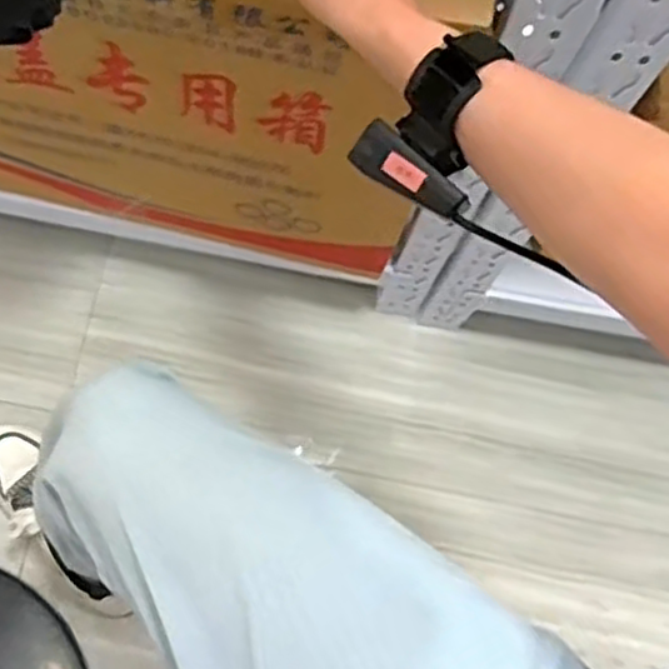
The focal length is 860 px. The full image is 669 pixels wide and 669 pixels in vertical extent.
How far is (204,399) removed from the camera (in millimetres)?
1099

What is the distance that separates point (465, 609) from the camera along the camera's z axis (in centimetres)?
50.8

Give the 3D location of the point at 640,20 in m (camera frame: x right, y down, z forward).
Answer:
(0.194, -0.203, 0.571)

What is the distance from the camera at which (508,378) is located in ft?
3.74

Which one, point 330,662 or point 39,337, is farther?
point 39,337

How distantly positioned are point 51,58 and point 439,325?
0.61 m

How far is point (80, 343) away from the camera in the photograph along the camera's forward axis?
1.09 meters

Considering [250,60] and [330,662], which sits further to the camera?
[250,60]

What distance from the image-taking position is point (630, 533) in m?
1.10

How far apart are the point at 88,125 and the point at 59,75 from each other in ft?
0.27

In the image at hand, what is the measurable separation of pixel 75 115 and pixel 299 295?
0.43 m

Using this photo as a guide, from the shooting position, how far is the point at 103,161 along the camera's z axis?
2.892 feet

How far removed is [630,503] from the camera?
1.11 metres

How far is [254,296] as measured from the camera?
1145 millimetres

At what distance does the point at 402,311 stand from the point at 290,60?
0.53 m

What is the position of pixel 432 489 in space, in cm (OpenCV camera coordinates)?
(11.4, 18.6, 108.2)

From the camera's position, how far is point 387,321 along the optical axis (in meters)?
1.14

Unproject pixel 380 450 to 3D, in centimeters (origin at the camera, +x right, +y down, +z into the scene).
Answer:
(5.5, 14.5, 111.4)

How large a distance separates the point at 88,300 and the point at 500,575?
2.016ft

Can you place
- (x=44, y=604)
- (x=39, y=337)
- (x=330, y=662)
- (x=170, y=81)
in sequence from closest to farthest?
1. (x=330, y=662)
2. (x=170, y=81)
3. (x=44, y=604)
4. (x=39, y=337)

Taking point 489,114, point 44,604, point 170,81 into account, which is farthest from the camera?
point 44,604

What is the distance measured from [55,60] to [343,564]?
1.639 ft
